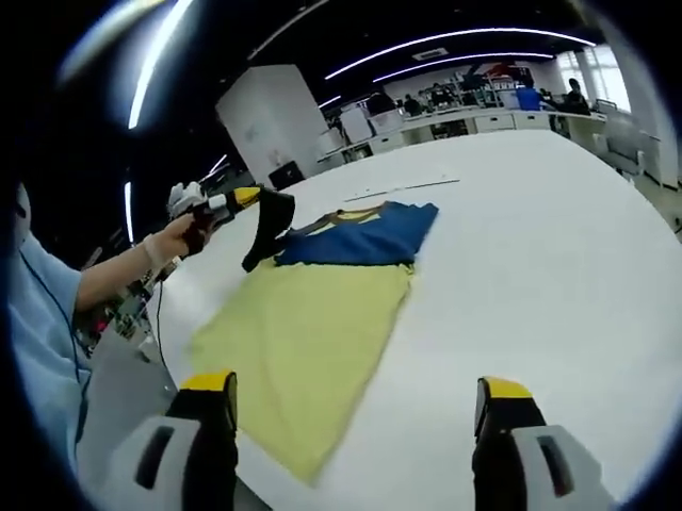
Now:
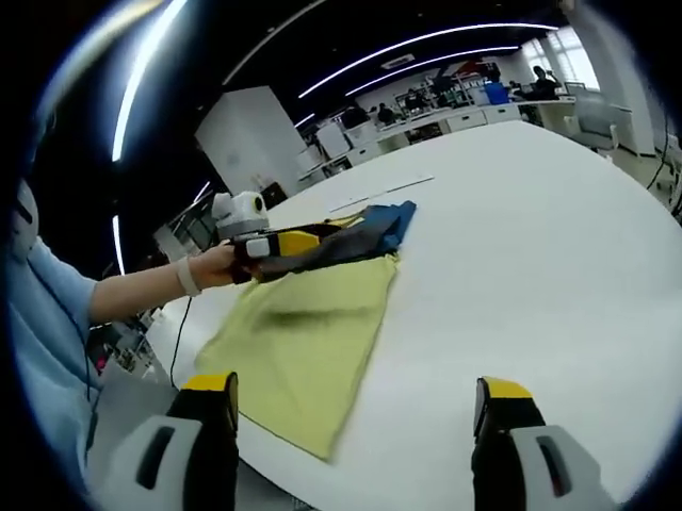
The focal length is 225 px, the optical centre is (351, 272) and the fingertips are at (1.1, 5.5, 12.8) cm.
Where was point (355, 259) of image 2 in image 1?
[367, 263]
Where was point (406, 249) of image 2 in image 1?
[423, 260]
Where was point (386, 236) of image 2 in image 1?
[402, 242]
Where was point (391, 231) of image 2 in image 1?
[409, 237]
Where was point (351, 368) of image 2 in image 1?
[352, 383]
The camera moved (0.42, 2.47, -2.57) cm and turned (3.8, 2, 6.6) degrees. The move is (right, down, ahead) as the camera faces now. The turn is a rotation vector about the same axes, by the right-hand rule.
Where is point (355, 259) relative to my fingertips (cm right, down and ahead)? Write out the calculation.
In image 1: (367, 263)
Lens distortion: small
Without the rotation = (367, 263) rotated by (-3.8, -2, -6.6) degrees = (359, 277)
Parallax in y = 277 − 259 = 18 px
Pixels from centre = 277 − 272 = 5 px
Depth = (focal length × move down − pixels from centre × move ahead) / parallax = (225 × 2.47 − 5 × (-2.57)) / 18 = (555.75 − (-12.85)) / 18 = 568.6 / 18 = 31.6 cm
Right of the camera = (x − centre x) × depth / focal length = (355 − 351) × 31.6 / 225 = 0.6 cm
Down from the camera = (y − centre y) × depth / focal length = (259 − 272) × 31.6 / 225 = -1.8 cm
Offset = (right, down, depth) − fingertips = (0.6, -1.8, 31.6) − (1.1, 5.5, 12.8) = (-0.5, -7.3, 18.8) cm
Between the fingers? no
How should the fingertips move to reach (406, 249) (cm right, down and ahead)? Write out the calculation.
In image 1: (423, 260)
Lens distortion: small
Without the rotation = (423, 260) rotated by (-3.8, -2, -6.6) degrees = (413, 267)
Parallax in y = 267 − 249 = 18 px
Pixels from centre = 267 − 272 = -5 px
Depth = (focal length × move down − pixels from centre × move ahead) / parallax = (225 × 2.47 − (-5) × (-2.57)) / 18 = (555.75 − 12.85) / 18 = 542.9 / 18 = 30.2 cm
Right of the camera = (x − centre x) × depth / focal length = (406 − 351) × 30.2 / 225 = 7.4 cm
Down from the camera = (y − centre y) × depth / focal length = (249 − 272) × 30.2 / 225 = -3.1 cm
Offset = (right, down, depth) − fingertips = (7.4, -3.1, 30.2) − (1.1, 5.5, 12.8) = (6.3, -8.6, 17.4) cm
Between the fingers? no
